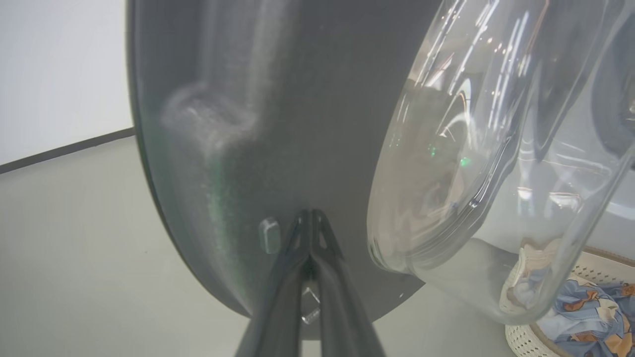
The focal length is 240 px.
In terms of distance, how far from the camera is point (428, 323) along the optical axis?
47.0 centimetres

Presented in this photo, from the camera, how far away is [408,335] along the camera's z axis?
1.508ft
